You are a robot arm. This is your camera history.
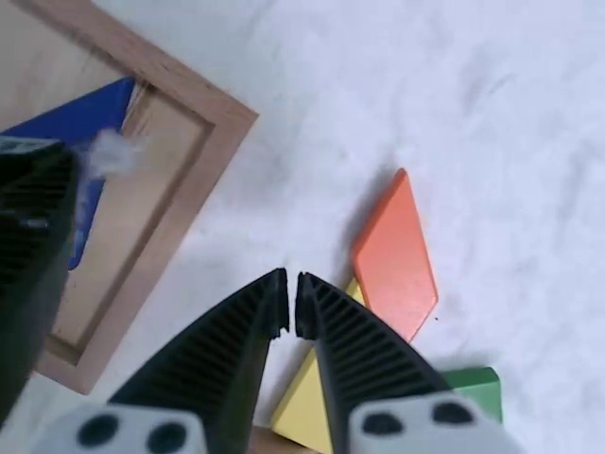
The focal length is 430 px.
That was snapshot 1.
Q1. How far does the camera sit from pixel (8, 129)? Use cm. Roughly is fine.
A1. 14

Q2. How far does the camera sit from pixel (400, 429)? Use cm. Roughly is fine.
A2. 7

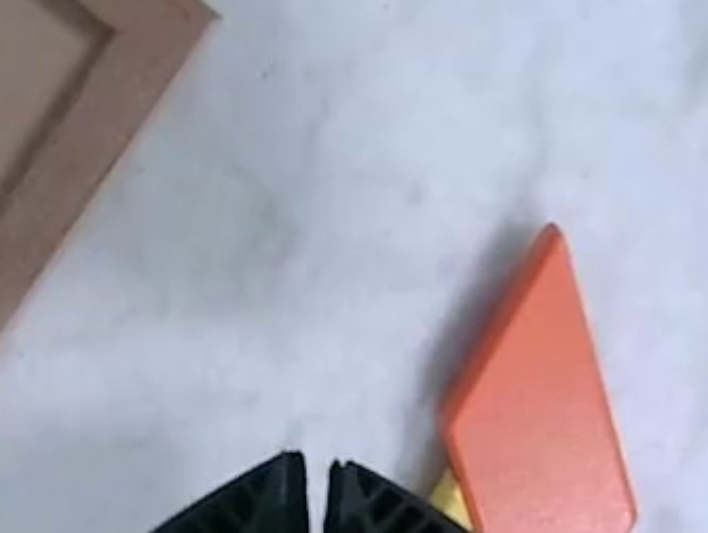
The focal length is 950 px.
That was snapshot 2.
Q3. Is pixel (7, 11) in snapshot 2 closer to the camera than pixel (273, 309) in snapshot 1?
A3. nope

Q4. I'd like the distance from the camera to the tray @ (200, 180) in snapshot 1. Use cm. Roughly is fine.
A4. 14

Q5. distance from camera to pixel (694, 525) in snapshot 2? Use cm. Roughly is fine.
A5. 15

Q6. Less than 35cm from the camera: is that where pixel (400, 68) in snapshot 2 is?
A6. yep

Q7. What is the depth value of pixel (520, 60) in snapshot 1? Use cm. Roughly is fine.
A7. 14

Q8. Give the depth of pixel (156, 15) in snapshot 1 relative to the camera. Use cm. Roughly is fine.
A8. 13

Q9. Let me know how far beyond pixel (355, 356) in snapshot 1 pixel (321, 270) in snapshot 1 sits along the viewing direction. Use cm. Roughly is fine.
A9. 6

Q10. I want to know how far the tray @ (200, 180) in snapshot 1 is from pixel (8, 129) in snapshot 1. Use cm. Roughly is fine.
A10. 6

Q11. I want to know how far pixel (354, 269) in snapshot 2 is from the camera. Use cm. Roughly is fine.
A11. 15

